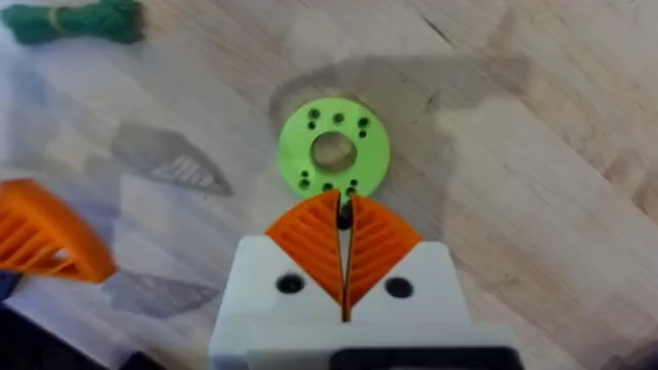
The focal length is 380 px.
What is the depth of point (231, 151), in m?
0.32
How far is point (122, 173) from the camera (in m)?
0.33
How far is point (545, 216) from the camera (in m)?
0.34
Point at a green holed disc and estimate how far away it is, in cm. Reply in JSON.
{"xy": [332, 116], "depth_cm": 29.4}
